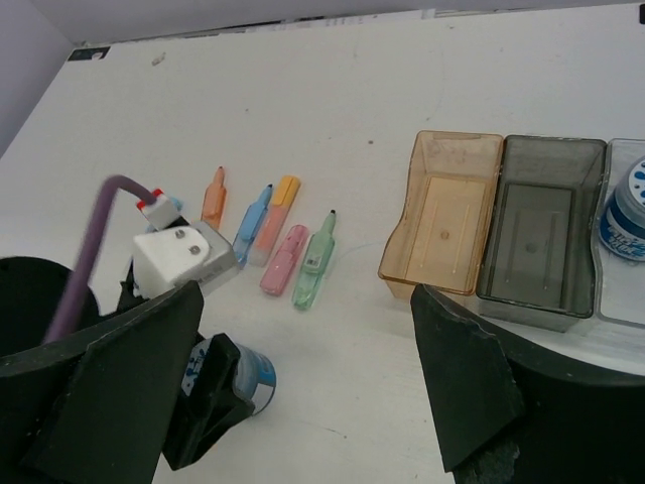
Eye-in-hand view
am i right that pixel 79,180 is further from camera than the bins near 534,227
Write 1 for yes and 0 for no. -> 1
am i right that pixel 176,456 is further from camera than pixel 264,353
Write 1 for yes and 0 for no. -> 0
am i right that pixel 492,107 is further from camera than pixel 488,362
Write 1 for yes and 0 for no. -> 1
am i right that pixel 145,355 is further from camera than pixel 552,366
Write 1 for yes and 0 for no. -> 1
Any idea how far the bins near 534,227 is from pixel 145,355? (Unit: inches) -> approximately 14.9 inches
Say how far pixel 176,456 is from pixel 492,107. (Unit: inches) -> approximately 18.3 inches
